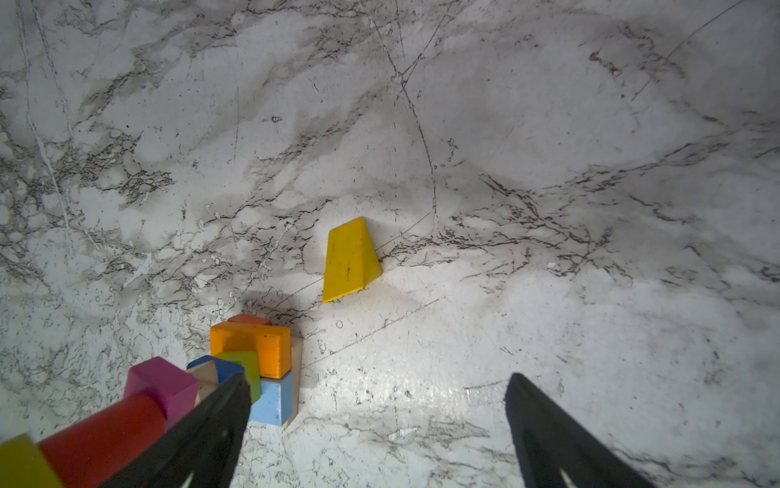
Would a gripper moving from the orange brick at (234, 336) to the yellow wedge block at (353, 268) need to go rightward in the frame?
yes
Is it accurate to tell a viewer of this photo that the orange brick at (234, 336) sits on the right side of the yellow wedge block at (353, 268)?
no
After mirroring the image top-to-bottom, which would appear higher, the yellow wedge block at (353, 268) or the magenta block at (155, 378)?
the magenta block
Would taping a card over the right half of the image leave the magenta block at (155, 378) mostly uncovered?
yes
If you rotated this photo by 180 degrees, would the yellow wedge block at (353, 268) be the lower of the two, compared with the magenta block at (155, 378)?
yes
